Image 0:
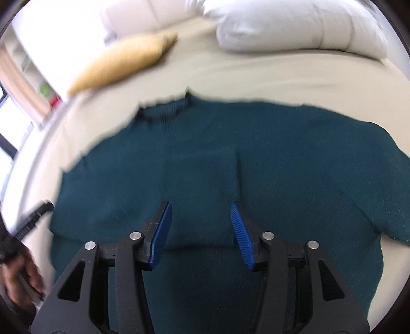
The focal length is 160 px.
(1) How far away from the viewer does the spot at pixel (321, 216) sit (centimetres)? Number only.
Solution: 11.0
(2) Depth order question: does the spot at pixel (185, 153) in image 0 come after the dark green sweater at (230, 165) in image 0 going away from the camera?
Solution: Yes
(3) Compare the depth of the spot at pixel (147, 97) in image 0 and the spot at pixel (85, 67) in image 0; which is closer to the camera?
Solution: spot at pixel (147, 97) in image 0
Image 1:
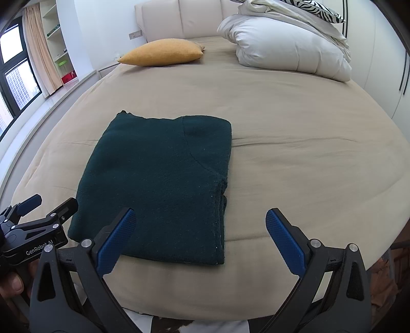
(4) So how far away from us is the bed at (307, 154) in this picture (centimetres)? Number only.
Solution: 24.7
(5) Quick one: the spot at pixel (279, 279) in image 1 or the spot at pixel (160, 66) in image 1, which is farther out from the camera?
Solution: spot at pixel (160, 66) in image 1
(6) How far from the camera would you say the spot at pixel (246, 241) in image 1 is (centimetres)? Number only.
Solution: 17.1
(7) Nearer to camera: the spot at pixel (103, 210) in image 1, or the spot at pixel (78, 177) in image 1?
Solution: spot at pixel (103, 210) in image 1
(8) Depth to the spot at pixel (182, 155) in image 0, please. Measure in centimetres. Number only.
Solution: 19.2
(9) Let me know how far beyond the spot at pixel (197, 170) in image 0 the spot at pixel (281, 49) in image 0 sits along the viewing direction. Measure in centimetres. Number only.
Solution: 7.8
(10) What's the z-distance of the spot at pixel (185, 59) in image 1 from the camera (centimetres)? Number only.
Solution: 58.7
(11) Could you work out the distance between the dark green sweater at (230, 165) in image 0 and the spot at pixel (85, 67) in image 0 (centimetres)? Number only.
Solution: 66.6
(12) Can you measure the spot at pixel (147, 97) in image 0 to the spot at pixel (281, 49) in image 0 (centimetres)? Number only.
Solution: 32.3
